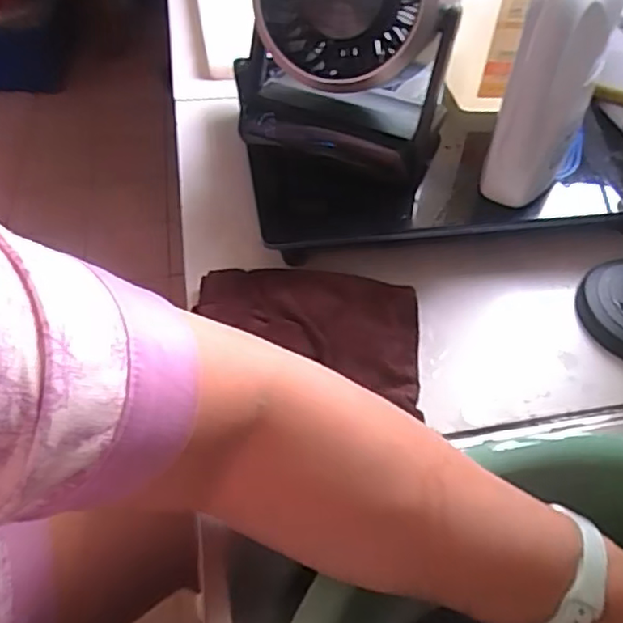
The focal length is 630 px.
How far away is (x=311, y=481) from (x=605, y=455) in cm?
21.9

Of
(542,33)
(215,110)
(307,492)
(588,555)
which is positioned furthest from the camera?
(215,110)

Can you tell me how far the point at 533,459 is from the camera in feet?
1.356

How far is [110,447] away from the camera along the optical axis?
0.248 m

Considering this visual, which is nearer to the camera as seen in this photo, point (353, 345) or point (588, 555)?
point (588, 555)

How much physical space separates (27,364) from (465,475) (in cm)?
21.8

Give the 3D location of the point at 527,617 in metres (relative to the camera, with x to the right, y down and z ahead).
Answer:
(0.113, 0.156, 0.337)

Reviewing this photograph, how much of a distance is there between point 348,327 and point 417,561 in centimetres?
18.6

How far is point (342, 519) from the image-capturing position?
306 mm

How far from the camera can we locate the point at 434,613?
41.7cm

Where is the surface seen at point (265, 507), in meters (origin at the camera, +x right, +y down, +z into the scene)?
(-0.020, 0.090, 0.306)

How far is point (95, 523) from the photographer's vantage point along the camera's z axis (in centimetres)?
69.6

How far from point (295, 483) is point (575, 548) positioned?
0.157 metres

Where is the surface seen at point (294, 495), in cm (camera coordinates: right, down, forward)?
(-0.7, 8.4, 30.3)

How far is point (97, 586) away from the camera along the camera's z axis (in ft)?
2.287

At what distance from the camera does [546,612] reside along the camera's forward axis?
0.334 m

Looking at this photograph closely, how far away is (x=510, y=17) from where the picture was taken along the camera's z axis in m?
0.530

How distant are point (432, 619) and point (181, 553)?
373 mm

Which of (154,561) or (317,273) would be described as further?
(154,561)

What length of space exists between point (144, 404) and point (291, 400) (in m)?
0.074

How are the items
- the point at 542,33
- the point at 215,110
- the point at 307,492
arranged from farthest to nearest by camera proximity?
the point at 215,110, the point at 542,33, the point at 307,492

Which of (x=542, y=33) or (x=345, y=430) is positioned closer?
(x=345, y=430)

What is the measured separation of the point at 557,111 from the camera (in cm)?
44.0
